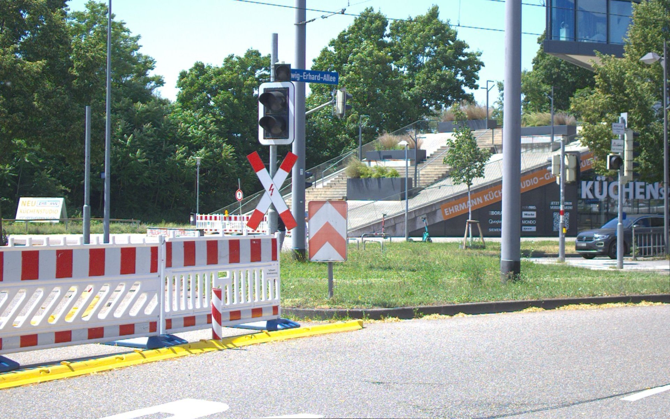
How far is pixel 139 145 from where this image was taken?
1680 inches

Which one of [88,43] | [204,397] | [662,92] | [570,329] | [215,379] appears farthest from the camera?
[662,92]

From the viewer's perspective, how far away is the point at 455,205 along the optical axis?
6259 cm

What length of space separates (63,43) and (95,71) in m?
2.87

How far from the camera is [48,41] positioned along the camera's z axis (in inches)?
1718

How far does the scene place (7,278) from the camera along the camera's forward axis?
1001 centimetres

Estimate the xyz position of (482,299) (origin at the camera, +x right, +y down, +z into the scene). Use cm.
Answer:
(202, 126, 1613)

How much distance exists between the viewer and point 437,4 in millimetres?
24270

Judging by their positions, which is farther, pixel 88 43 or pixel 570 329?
pixel 88 43

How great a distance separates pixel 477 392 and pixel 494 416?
104cm

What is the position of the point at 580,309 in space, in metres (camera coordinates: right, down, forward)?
(3.52, 1.46, 16.97)

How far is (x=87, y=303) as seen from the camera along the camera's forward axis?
639 inches

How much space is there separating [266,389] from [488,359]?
3.00 m

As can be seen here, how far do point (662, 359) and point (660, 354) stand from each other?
0.34 metres

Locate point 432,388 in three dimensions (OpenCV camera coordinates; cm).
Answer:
(83, 151, 993)

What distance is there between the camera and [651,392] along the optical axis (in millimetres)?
10120

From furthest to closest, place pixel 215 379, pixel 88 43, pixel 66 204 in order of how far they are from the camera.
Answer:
pixel 66 204 > pixel 88 43 > pixel 215 379

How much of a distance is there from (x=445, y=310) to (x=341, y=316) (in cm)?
145

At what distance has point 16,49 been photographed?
147 ft

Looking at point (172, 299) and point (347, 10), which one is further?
point (347, 10)

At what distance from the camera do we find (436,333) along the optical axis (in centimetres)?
1347

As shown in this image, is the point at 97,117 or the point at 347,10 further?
the point at 97,117

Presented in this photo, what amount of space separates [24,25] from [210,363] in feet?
116
